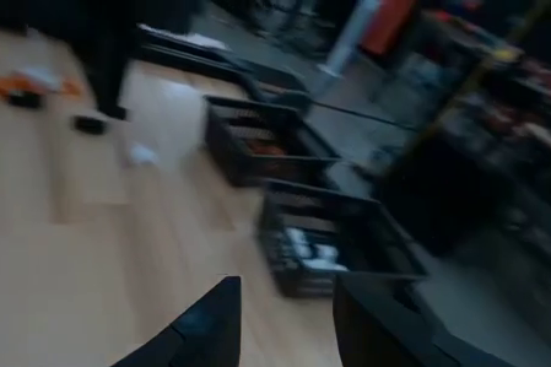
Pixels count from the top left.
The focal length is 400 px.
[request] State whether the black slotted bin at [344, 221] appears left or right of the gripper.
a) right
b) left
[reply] a
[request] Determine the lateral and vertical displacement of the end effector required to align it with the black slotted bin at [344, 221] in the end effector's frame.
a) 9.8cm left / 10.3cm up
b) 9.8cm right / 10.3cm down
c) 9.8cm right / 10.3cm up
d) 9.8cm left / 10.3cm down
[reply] b
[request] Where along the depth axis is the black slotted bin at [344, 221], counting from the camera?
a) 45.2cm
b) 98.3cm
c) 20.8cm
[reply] a
